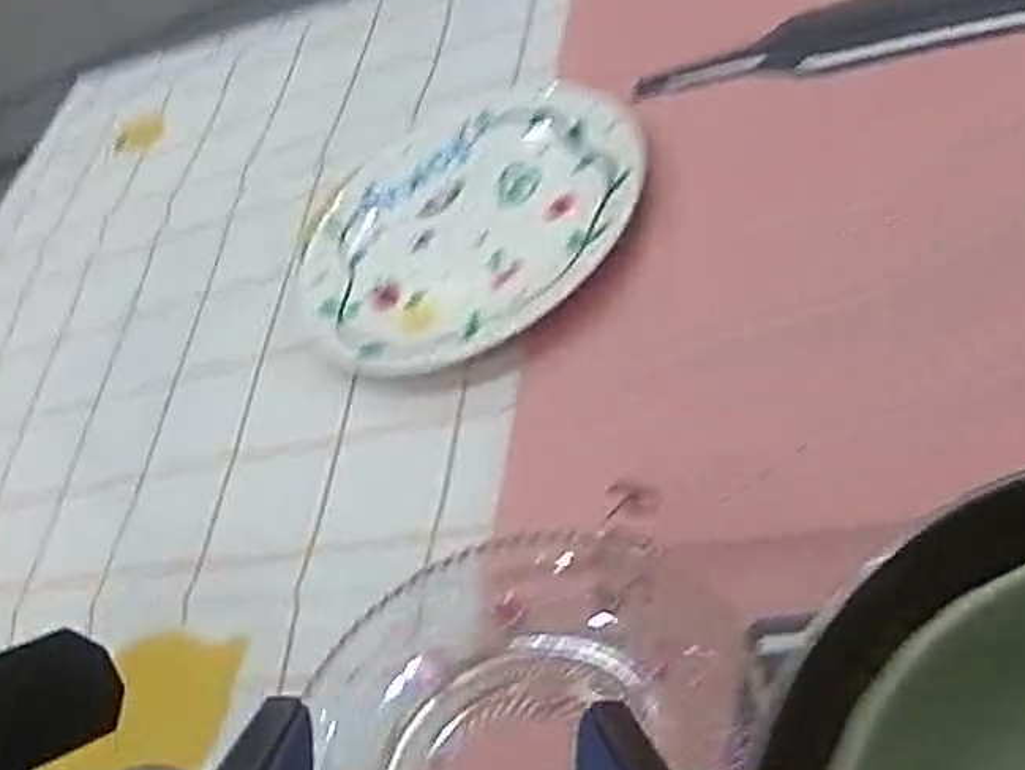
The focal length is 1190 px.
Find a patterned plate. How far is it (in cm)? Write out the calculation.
Position in the image: (469, 225)
Opposite edges: (310, 321), (639, 133)
Apparent size = √((639 − 310)² + (321 − 133)²) = 379 px
Physical size ≈ 14.8 cm
Depth = focal length × physical size / apparent size = 1190 × 14.8 / 379 = 46.5 cm
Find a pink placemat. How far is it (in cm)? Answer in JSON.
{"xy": [829, 332], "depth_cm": 35.5}
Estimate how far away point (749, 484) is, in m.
0.340
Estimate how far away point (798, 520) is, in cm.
32.4
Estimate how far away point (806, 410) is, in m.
0.343
